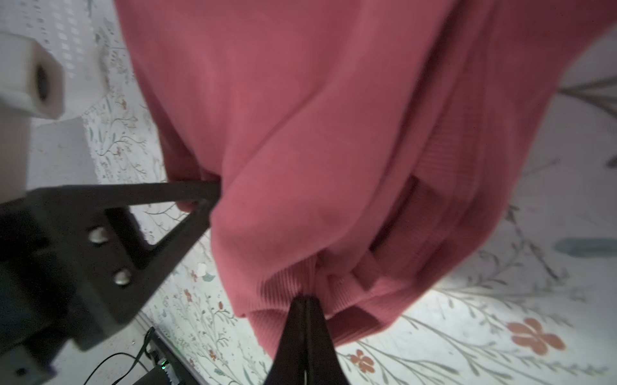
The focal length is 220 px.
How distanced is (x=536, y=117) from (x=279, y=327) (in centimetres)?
11.4

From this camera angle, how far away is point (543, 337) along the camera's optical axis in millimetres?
82

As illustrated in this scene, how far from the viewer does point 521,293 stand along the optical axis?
8.3 centimetres

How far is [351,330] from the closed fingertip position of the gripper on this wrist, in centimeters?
3.1

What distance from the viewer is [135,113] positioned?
271 millimetres

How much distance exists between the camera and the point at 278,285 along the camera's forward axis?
0.091m

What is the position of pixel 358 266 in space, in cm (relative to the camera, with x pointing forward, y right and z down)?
(10.1, 2.4, 3.4)

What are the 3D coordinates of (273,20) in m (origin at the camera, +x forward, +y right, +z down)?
(0.071, -0.011, -0.052)

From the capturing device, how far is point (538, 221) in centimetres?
7.7

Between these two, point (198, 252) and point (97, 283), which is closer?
point (97, 283)

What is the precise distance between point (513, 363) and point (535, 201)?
0.065 m

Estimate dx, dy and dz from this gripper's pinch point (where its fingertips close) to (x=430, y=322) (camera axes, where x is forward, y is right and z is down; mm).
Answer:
(12, 62, 12)

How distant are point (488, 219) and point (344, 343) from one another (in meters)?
0.084

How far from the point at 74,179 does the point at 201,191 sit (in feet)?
1.895

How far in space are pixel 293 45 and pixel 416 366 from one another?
15.4cm

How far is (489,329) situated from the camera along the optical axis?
0.092 meters

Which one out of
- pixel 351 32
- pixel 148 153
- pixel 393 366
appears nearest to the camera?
pixel 351 32

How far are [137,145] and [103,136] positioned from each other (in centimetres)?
15.4

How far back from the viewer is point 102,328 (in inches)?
3.65

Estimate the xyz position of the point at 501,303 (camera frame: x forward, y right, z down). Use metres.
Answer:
(0.088, 0.079, 0.044)

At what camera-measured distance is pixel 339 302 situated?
9.7 centimetres

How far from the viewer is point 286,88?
0.076 m

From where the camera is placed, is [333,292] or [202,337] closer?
[333,292]

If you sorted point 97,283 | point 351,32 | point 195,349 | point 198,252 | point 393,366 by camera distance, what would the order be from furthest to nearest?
point 195,349, point 198,252, point 393,366, point 97,283, point 351,32

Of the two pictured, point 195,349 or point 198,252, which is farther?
point 195,349

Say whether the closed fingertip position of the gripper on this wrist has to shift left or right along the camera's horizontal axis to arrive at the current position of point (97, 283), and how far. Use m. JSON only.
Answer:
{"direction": "left", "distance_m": 0.087}

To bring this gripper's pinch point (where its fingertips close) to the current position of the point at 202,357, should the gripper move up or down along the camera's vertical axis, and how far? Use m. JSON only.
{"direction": "down", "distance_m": 0.175}
